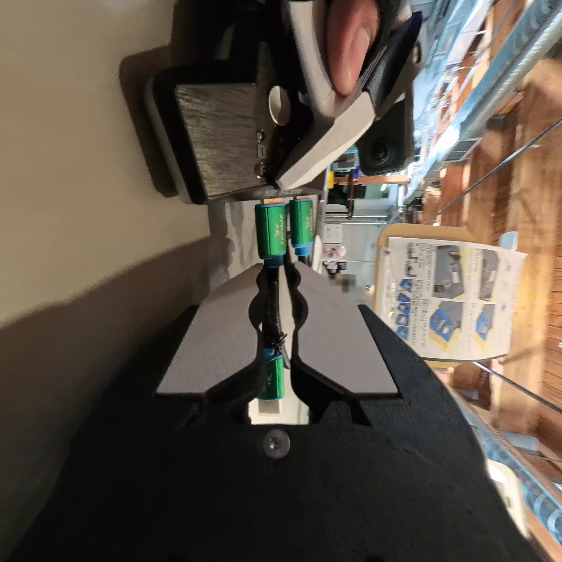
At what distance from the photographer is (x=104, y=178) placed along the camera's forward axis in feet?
0.228

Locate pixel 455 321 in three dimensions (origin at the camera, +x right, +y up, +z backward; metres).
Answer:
(0.417, -0.098, -0.563)

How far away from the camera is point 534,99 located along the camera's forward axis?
107.37 inches

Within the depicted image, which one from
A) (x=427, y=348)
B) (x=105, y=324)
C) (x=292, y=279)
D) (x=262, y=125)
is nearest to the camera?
(x=105, y=324)

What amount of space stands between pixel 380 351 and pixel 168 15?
14.2 cm

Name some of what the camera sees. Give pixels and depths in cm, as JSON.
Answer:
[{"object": "printed sheet", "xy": [441, 304], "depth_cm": 56.1}]

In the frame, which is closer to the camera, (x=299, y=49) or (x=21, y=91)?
(x=21, y=91)

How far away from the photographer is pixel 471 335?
0.570m

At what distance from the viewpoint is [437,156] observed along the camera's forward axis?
4.168 m

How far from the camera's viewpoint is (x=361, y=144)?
204 mm

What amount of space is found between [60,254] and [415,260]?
0.630 m

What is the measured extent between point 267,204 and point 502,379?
12.992 ft

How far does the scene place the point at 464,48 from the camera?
4506 mm

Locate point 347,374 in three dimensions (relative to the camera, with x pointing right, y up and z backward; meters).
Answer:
(0.019, -0.027, -0.068)

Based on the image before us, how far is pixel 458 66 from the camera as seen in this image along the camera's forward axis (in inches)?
193.19

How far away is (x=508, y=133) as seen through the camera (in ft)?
12.019

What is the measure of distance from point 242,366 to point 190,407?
0.017 meters

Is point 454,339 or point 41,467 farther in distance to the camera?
point 454,339
